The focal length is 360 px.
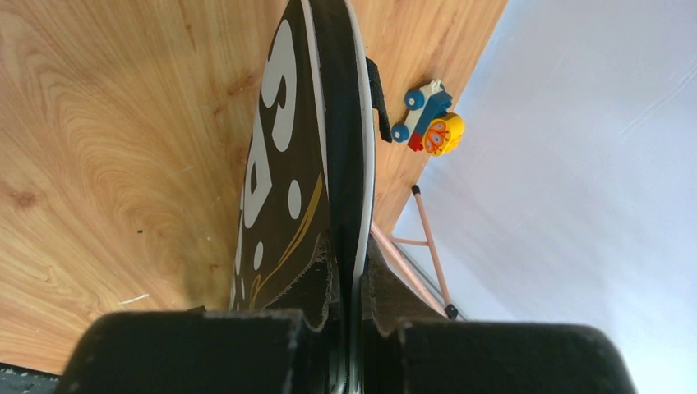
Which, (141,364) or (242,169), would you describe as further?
(242,169)

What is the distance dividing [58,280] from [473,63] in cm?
60.6

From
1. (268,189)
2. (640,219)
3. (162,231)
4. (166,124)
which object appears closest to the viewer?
(268,189)

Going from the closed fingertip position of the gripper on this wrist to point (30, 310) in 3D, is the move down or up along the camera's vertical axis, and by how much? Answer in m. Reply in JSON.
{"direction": "down", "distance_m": 0.079}

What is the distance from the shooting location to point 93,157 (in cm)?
24.4

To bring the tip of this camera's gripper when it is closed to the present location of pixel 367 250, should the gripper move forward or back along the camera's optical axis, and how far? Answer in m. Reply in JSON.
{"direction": "back", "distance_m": 0.032}

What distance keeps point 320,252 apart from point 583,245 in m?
0.69

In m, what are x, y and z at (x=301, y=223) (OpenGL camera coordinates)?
(-0.024, -0.010, -0.159)

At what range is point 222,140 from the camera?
32.0 cm

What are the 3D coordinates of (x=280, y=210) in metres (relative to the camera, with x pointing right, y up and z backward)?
(-0.040, -0.005, -0.192)

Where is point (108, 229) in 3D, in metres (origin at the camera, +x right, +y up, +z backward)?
(-0.211, -0.025, -0.301)

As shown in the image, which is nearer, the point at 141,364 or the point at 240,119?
the point at 141,364

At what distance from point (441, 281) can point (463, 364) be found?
73.0 centimetres

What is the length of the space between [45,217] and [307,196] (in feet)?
0.74

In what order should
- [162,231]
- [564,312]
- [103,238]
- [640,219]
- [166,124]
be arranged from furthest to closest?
[564,312], [640,219], [162,231], [103,238], [166,124]

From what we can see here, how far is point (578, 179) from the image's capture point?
58.7 cm

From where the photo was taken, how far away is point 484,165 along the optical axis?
2.362ft

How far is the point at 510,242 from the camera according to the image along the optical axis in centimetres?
78.3

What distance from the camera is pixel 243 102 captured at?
0.30 meters

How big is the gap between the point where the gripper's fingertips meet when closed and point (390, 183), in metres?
0.59

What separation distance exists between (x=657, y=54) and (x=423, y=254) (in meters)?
0.75

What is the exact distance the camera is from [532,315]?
33.83 inches

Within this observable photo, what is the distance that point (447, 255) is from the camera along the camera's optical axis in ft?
3.25

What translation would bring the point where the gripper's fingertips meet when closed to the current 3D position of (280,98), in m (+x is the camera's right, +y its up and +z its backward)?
(-0.040, 0.074, -0.047)

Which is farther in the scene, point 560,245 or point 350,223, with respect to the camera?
point 560,245

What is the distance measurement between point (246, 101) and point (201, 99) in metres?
0.04

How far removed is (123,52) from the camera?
0.21 meters
